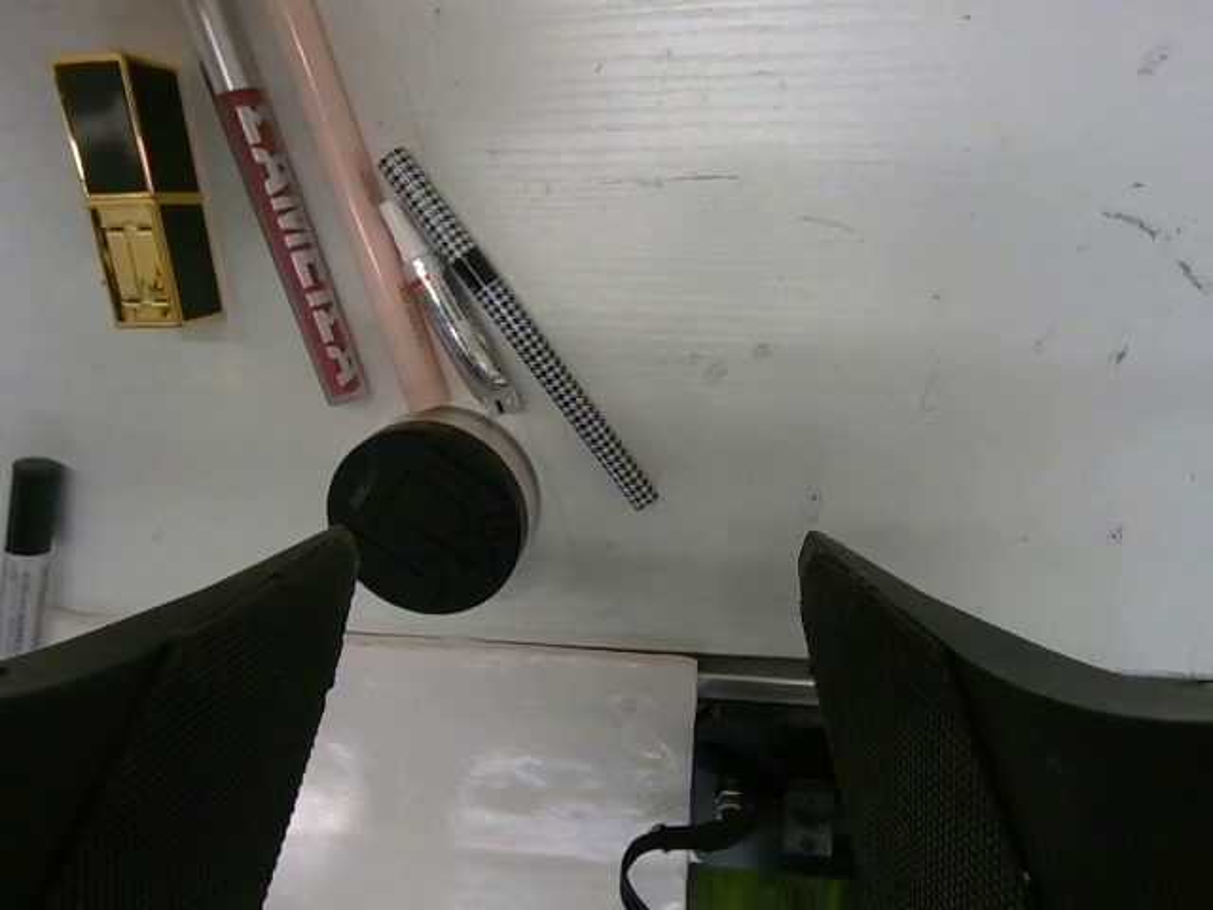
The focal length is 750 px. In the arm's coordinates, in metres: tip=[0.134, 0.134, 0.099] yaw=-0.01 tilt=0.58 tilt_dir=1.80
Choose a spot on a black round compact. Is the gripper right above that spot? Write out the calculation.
Black round compact: pixel (425, 516)
Going straight down, the gripper lands at: (632, 427)
Offset right in the picture ≈ -0.059 m
Offset up in the picture ≈ -0.024 m
Picture right, in the arm's axes = (cos(yaw), sin(yaw)) = (cos(-0.01), sin(-0.01)) = (1.000, -0.010)
Picture up, in the arm's axes = (-sin(yaw), cos(yaw)) = (0.010, 1.000)
Move = offset right · picture right + offset up · picture up = -0.059 · (1.000, -0.010) + (-0.024) · (0.010, 1.000) = (-0.059, -0.023) m
Target = tip + move = (0.134, 0.134) + (-0.059, -0.023) = (0.075, 0.111) m
Length of the move = √((-0.059)² + (-0.023)²) = 0.063 m
Lined up (within 0.02 m)? 0.063 ≥ 0.02, so no
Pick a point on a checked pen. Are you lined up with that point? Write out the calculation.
Checked pen: pixel (520, 330)
Going straight down, the gripper lands at: (632, 427)
Offset right in the picture ≈ -0.033 m
Offset up in the picture ≈ 0.030 m
Picture right, in the arm's axes = (cos(yaw), sin(yaw)) = (cos(-0.01), sin(-0.01)) = (1.000, -0.010)
Picture up, in the arm's axes = (-sin(yaw), cos(yaw)) = (0.010, 1.000)
Move = offset right · picture right + offset up · picture up = -0.033 · (1.000, -0.010) + 0.030 · (0.010, 1.000) = (-0.033, 0.030) m
Target = tip + move = (0.134, 0.134) + (-0.033, 0.030) = (0.101, 0.164) m
Length of the move = √((-0.033)² + 0.030²) = 0.045 m
Lined up (within 0.02 m)? 0.045 ≥ 0.02, so no
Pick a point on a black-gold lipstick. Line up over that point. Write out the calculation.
Black-gold lipstick: pixel (135, 190)
Going straight down, the gripper lands at: (632, 427)
Offset right in the picture ≈ -0.140 m
Offset up in the picture ≈ 0.070 m
Picture right, in the arm's axes = (cos(yaw), sin(yaw)) = (cos(-0.01), sin(-0.01)) = (1.000, -0.010)
Picture up, in the arm's axes = (-sin(yaw), cos(yaw)) = (0.010, 1.000)
Move = offset right · picture right + offset up · picture up = -0.140 · (1.000, -0.010) + 0.070 · (0.010, 1.000) = (-0.139, 0.071) m
Target = tip + move = (0.134, 0.134) + (-0.139, 0.071) = (-0.005, 0.205) m
Length of the move = √((-0.139)² + 0.071²) = 0.156 m
Lined up to begin with (within 0.02 m)? 0.156 ≥ 0.02, so no
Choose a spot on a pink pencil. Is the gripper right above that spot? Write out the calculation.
Pink pencil: pixel (351, 209)
Going straight down, the gripper lands at: (632, 427)
Offset right in the picture ≈ -0.083 m
Offset up in the picture ≈ 0.064 m
Picture right, in the arm's axes = (cos(yaw), sin(yaw)) = (cos(-0.01), sin(-0.01)) = (1.000, -0.010)
Picture up, in the arm's axes = (-sin(yaw), cos(yaw)) = (0.010, 1.000)
Move = offset right · picture right + offset up · picture up = -0.083 · (1.000, -0.010) + 0.064 · (0.010, 1.000) = (-0.082, 0.065) m
Target = tip + move = (0.134, 0.134) + (-0.082, 0.065) = (0.052, 0.199) m
Length of the move = √((-0.082)² + 0.065²) = 0.105 m
Lined up (within 0.02 m)? 0.105 ≥ 0.02, so no
